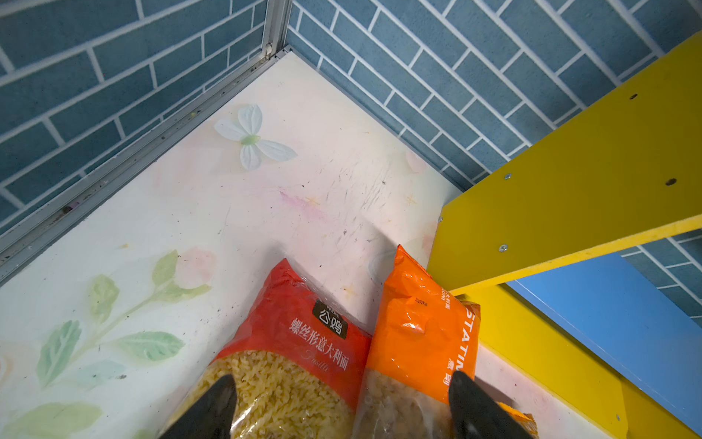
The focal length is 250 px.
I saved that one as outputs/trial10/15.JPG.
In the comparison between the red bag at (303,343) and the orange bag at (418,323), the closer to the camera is the red bag.
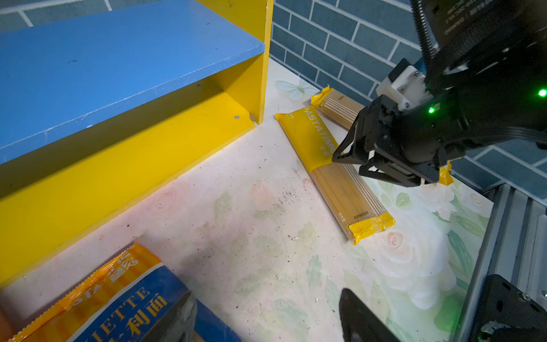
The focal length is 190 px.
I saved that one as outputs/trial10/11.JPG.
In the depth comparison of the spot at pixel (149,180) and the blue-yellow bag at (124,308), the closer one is the blue-yellow bag at (124,308).
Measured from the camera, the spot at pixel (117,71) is 21.8cm away.
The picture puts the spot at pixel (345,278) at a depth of 26.8cm.
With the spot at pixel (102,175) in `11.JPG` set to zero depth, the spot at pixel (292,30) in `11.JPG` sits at 22.4cm.
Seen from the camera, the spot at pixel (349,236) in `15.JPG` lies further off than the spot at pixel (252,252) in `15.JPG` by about 7.4cm.
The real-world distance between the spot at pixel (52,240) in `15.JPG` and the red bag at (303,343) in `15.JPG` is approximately 26.2cm.
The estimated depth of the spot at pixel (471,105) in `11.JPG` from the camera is 14.0cm.
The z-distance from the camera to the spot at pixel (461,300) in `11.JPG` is 27.0cm.
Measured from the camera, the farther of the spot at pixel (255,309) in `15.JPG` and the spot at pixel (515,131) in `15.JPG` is the spot at pixel (515,131) in `15.JPG`.
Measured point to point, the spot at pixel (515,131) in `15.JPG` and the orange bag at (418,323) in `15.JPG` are 39.2cm apart.
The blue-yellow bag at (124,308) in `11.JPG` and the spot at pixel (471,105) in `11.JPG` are 32.9cm apart.
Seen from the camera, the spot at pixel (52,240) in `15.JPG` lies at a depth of 23.1cm.
